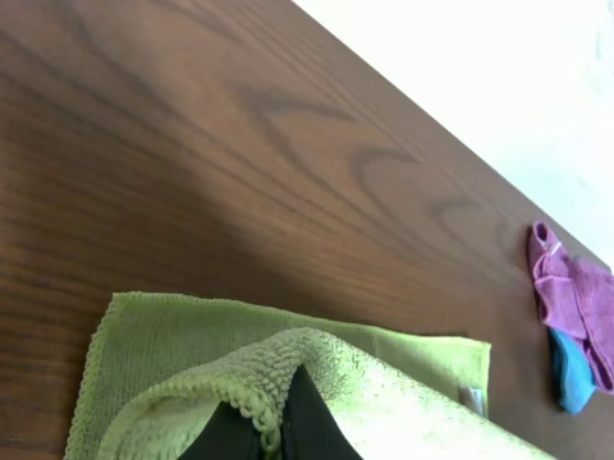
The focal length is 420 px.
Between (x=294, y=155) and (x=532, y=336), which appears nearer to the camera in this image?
(x=294, y=155)

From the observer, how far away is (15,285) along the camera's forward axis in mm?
129

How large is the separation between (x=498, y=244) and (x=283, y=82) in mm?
312

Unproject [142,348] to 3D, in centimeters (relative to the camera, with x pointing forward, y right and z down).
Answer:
(15.2, -6.2, 4.5)

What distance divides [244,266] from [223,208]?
0.030m

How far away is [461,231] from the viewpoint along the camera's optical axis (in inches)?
15.60

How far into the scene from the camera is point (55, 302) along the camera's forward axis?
0.137 meters

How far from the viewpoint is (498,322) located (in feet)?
1.336

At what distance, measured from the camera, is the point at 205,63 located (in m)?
0.216

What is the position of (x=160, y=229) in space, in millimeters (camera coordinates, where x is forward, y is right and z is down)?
(174, -63, 0)

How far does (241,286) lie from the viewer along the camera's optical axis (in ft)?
0.648

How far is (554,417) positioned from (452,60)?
1.231ft

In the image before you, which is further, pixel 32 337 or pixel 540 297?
pixel 540 297

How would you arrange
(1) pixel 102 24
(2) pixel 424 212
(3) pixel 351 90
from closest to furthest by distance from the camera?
(1) pixel 102 24, (3) pixel 351 90, (2) pixel 424 212

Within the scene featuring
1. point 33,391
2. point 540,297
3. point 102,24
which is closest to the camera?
point 33,391

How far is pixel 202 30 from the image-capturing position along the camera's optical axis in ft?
0.722

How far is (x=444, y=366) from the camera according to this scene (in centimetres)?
30.6

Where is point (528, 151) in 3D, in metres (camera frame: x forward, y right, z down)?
(0.509, 0.259, -0.092)

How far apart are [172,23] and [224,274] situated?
5.12 inches

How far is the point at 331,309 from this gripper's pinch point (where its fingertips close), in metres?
0.149

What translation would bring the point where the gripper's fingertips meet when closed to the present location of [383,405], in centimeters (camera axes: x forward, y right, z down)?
(5.3, 3.6, 2.8)

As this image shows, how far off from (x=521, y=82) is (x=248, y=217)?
0.328 meters

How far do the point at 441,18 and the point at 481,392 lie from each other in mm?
293

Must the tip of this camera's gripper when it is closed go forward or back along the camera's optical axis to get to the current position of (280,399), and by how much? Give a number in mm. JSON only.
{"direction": "back", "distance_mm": 22}

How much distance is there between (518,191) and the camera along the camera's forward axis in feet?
1.824

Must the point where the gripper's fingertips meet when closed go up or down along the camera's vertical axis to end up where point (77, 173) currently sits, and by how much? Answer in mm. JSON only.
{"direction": "up", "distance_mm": 56}

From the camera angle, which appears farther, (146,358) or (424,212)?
(424,212)
